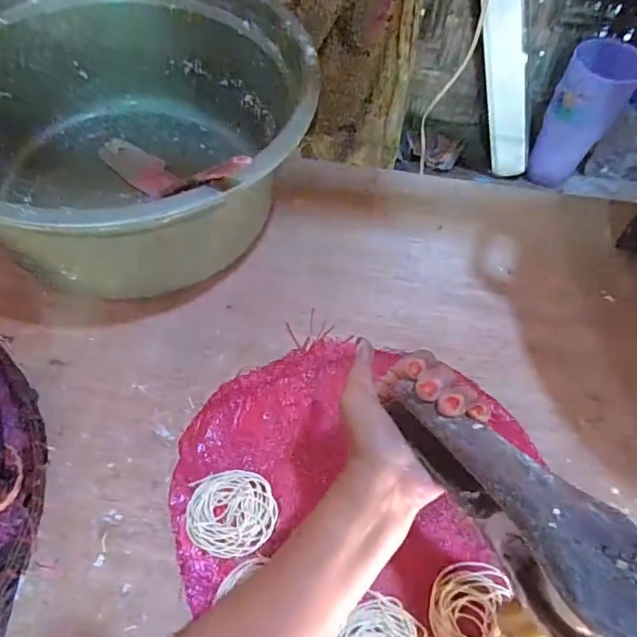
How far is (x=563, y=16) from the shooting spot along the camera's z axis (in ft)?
2.497

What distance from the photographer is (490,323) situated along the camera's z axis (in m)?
0.595

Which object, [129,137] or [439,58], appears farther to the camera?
[439,58]

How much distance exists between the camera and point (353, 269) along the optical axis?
2.129ft

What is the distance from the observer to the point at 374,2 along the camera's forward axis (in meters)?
0.654

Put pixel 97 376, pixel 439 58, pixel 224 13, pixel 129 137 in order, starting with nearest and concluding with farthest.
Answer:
1. pixel 97 376
2. pixel 224 13
3. pixel 129 137
4. pixel 439 58

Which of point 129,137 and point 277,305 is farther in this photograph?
point 129,137

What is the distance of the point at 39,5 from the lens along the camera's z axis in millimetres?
623

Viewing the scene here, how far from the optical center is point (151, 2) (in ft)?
2.193

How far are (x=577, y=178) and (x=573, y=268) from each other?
246 mm

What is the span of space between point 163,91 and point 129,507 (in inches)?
22.30

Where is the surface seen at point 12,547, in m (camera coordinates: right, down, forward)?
(-0.244, 0.183, 0.377)

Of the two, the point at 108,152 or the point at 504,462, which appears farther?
the point at 108,152

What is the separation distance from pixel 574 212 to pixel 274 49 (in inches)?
17.11

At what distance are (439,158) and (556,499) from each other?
67.7 centimetres

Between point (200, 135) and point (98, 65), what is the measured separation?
0.156m

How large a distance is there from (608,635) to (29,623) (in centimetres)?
40.8

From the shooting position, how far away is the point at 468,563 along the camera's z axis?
425 mm

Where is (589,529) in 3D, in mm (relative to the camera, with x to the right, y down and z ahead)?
(143, 113, 278)

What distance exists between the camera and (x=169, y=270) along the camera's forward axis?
0.564 meters

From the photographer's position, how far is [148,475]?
45.4cm

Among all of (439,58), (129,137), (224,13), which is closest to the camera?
(224,13)

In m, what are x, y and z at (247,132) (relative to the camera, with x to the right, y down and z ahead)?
(-0.098, -0.248, 0.715)
